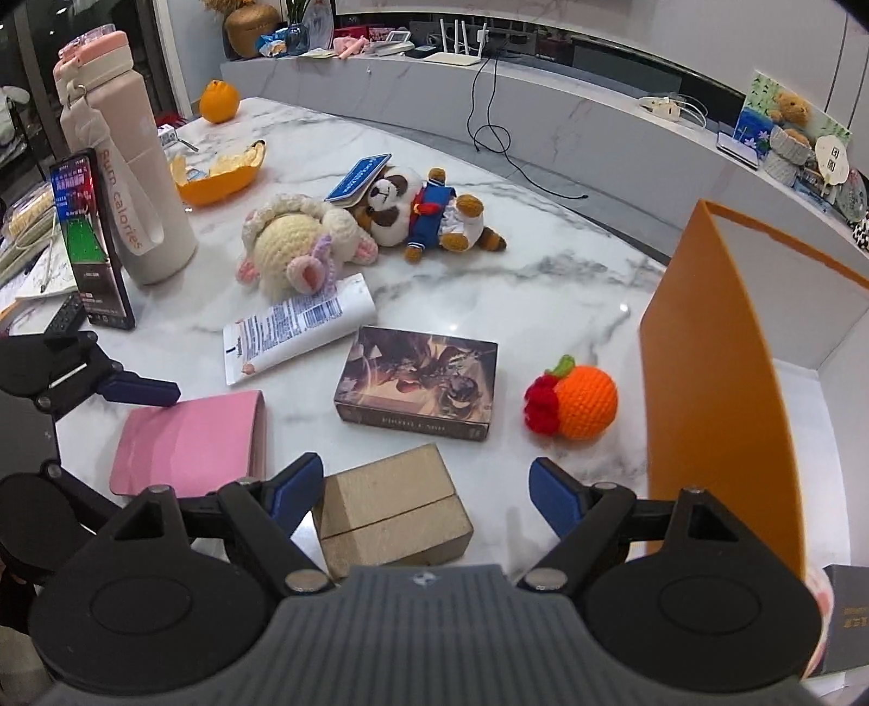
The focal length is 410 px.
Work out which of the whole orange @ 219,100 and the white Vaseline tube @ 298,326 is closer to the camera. the white Vaseline tube
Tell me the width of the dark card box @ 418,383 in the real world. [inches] around 2.3 in
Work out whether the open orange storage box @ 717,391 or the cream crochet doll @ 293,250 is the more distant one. the cream crochet doll
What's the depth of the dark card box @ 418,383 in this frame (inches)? around 8.8 in
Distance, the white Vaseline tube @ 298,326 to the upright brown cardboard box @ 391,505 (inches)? around 5.8 in
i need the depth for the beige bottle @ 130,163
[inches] around 8.8 in
